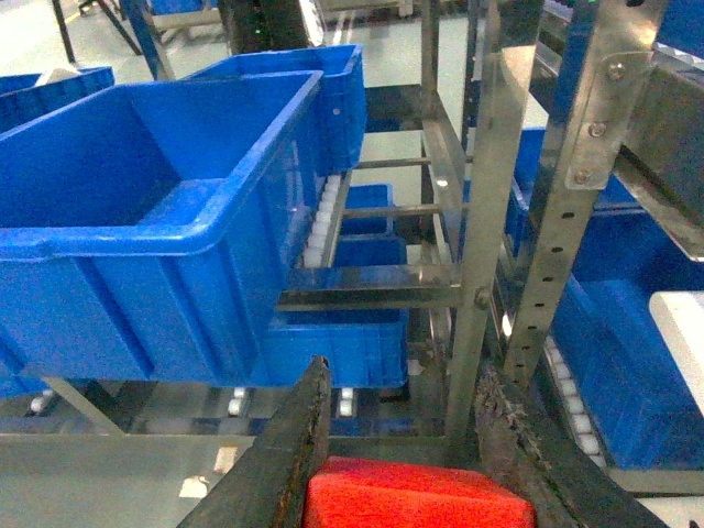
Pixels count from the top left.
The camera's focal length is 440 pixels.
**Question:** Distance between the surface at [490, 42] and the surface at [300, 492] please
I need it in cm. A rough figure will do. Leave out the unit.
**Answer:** 34

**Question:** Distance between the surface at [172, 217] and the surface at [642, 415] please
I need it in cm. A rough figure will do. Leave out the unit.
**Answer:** 72

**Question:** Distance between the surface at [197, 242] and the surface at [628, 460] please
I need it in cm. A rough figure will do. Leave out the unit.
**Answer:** 66

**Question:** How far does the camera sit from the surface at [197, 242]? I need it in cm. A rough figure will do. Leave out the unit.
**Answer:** 29

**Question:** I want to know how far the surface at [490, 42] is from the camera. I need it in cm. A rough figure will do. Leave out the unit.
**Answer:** 33

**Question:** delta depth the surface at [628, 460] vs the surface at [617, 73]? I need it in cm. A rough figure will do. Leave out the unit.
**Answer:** 27

